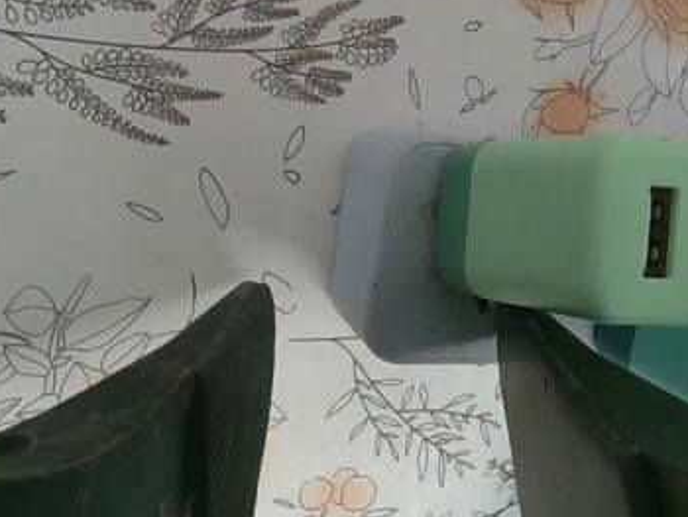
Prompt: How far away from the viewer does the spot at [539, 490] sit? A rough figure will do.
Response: From the lens, the spot at [539, 490] is about 10 cm away.

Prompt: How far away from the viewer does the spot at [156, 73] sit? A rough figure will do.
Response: From the lens, the spot at [156, 73] is about 15 cm away.

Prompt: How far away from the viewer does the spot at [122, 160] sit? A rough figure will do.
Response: From the lens, the spot at [122, 160] is about 15 cm away.

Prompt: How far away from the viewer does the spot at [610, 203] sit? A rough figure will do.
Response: From the lens, the spot at [610, 203] is about 10 cm away.

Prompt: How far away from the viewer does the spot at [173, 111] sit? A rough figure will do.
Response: From the lens, the spot at [173, 111] is about 15 cm away.

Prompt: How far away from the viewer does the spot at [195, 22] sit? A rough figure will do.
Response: From the lens, the spot at [195, 22] is about 15 cm away.

